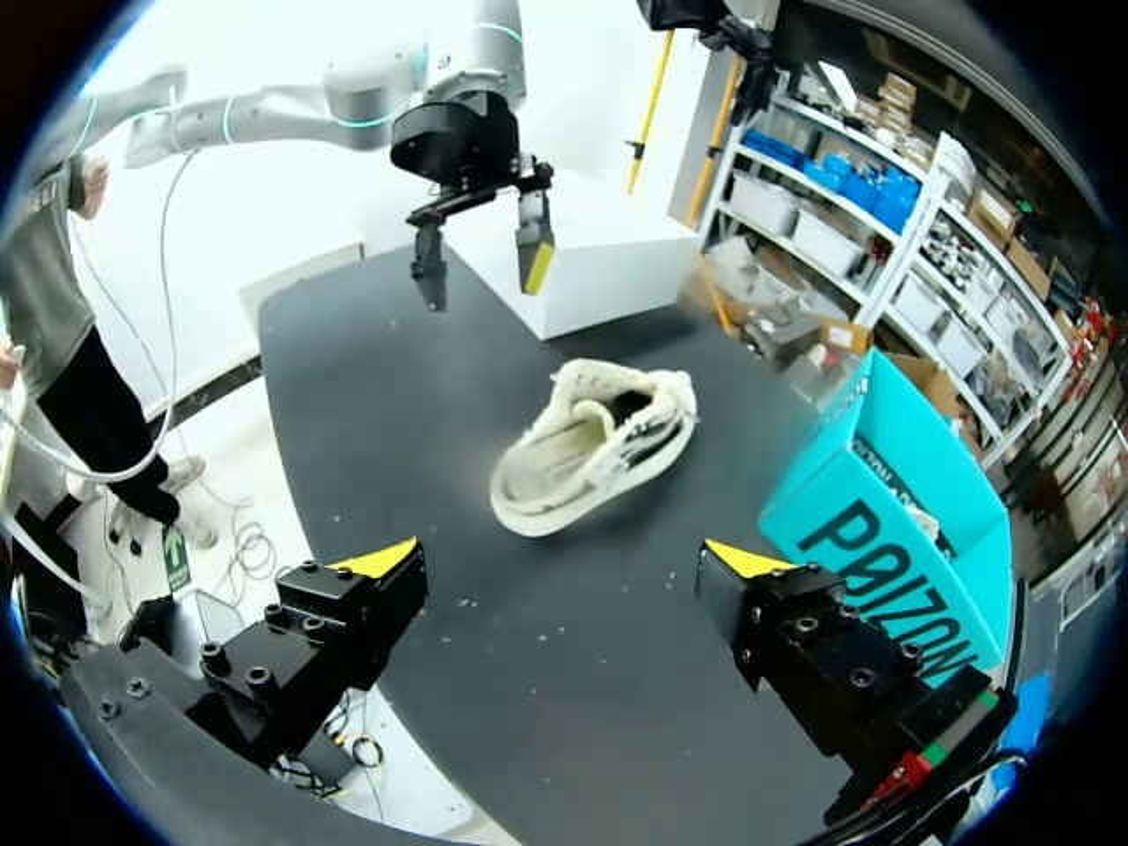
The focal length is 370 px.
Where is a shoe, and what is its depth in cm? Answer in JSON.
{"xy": [608, 430], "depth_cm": 32.2}
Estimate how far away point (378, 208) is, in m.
1.16
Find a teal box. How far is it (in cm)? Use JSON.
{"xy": [883, 453], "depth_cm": 42.3}
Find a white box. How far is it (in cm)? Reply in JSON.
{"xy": [820, 242], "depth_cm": 151.3}
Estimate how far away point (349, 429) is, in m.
0.37
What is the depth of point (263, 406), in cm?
119.2
